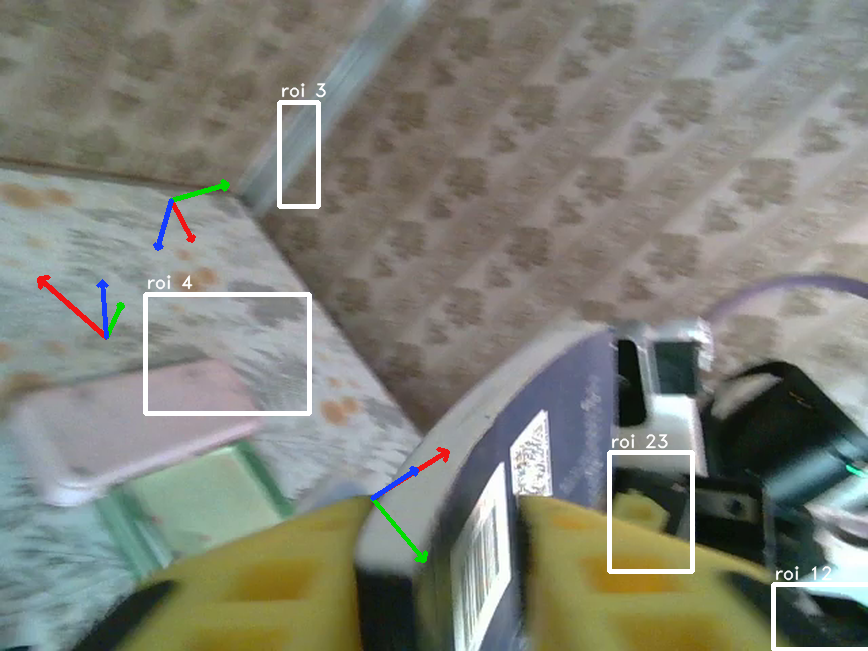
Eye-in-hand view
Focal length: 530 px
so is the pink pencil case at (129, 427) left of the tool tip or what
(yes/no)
Yes.

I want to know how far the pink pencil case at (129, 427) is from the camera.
42.8 cm.

